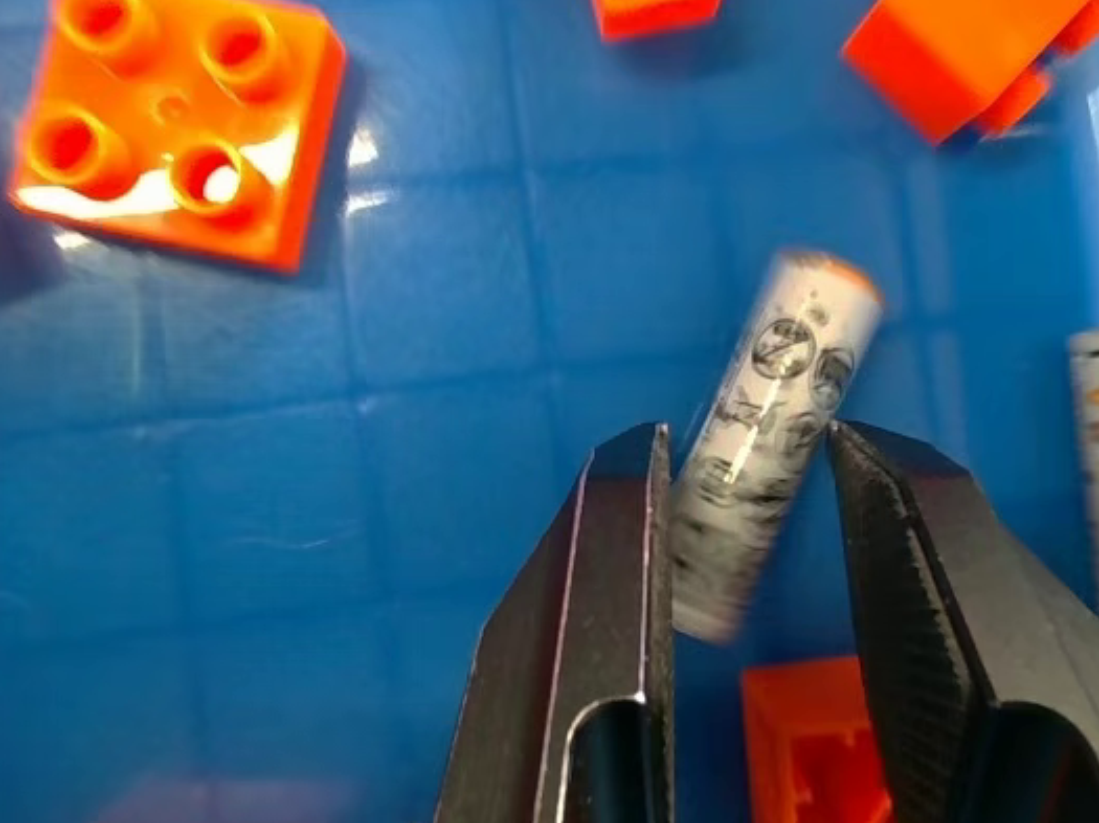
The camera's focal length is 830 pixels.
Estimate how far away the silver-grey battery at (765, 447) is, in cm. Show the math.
Actual span ≈ 1.4 cm
Edges: (706, 422), (806, 466)
Span in the image = √((806 - 706)² + (466 - 422)²) = 109 px
Distance from the camera = focal length × actual span / span in the image = 830 × 1.4 / 109 = 10.7 cm
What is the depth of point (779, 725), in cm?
9.8
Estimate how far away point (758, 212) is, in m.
0.115
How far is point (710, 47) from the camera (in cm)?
11.5
